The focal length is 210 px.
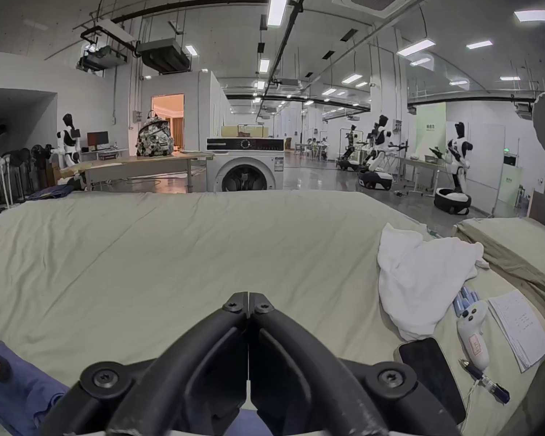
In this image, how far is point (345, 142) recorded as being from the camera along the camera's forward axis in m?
6.80

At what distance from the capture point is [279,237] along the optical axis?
559 millimetres

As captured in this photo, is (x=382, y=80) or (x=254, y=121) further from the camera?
(x=254, y=121)

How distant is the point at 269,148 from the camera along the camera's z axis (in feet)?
4.78

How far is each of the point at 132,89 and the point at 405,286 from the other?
718.5 centimetres

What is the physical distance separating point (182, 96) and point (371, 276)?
270.37 inches

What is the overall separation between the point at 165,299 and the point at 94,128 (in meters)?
6.38

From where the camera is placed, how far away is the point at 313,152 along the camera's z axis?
23.094 ft

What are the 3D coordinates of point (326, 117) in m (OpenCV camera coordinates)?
(2.069, -3.618, 6.807)

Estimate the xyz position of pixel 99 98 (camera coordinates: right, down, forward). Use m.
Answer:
(-4.838, -3.376, 3.732)

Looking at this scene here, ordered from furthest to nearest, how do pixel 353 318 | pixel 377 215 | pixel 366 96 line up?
pixel 366 96
pixel 377 215
pixel 353 318

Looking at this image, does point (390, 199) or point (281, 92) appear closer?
point (390, 199)

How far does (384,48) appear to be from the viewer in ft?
14.91

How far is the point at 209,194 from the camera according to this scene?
0.93 m

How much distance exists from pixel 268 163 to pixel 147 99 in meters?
6.24

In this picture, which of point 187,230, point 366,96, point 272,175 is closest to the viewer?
point 187,230

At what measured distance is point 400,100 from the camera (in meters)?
5.14

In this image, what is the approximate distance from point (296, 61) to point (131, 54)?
5861 millimetres

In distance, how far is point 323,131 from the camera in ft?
22.90

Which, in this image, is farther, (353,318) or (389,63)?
(389,63)

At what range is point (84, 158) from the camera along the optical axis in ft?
12.24

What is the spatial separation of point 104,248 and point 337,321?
55.6 cm

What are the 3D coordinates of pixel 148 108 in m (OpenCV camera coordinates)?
(-3.890, -3.482, 5.145)
